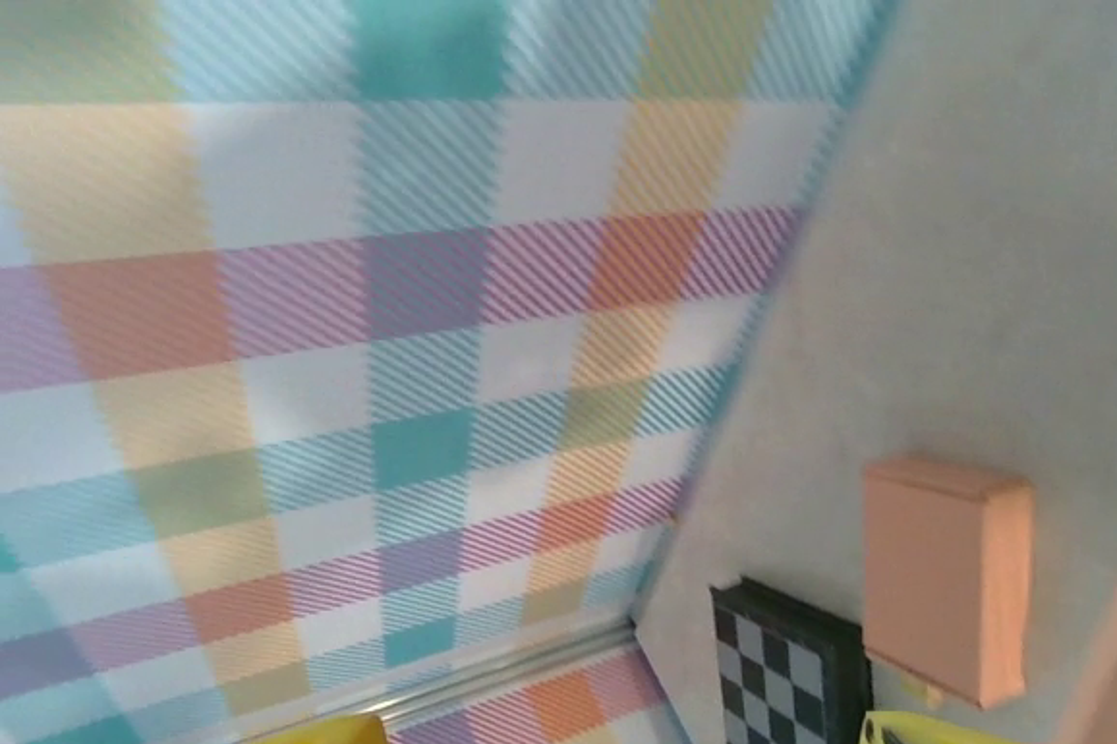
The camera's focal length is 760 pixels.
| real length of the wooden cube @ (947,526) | 157 millimetres. |
